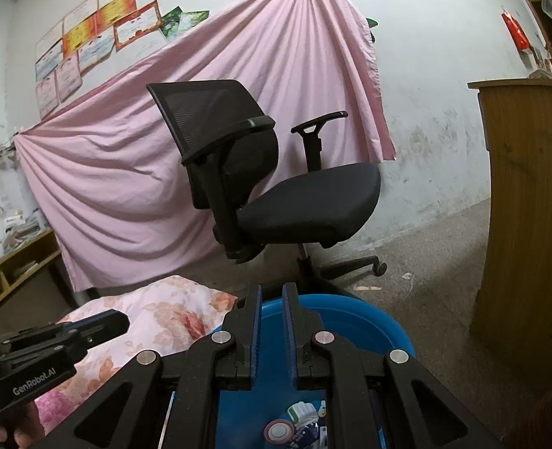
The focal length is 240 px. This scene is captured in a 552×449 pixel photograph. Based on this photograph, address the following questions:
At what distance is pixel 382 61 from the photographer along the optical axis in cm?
90.8

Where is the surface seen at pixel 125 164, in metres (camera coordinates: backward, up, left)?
(-0.924, 0.274, 0.679)

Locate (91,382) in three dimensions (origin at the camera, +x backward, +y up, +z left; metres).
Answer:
(-0.174, -0.184, 0.213)

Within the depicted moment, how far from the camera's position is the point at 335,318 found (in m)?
0.312

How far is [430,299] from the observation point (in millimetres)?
766

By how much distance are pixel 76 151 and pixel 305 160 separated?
3.698 feet

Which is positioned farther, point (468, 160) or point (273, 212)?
point (468, 160)

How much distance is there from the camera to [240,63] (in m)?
0.868

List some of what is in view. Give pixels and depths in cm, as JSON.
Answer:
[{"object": "black office chair", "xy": [309, 204], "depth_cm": 54.8}, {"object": "small round lid", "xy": [280, 432], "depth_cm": 32.8}, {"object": "basin", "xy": [353, 315], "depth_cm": 29.2}]

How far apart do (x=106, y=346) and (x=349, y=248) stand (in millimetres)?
1141

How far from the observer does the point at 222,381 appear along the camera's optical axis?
63 mm

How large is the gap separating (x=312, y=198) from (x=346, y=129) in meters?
0.587

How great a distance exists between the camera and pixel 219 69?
858 mm

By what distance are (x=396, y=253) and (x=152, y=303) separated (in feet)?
3.628

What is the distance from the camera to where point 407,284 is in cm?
88.7

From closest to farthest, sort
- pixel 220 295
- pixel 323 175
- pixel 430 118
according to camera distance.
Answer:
pixel 220 295 < pixel 323 175 < pixel 430 118

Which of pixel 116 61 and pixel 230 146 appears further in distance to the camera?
pixel 116 61

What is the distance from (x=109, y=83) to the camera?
78.5cm
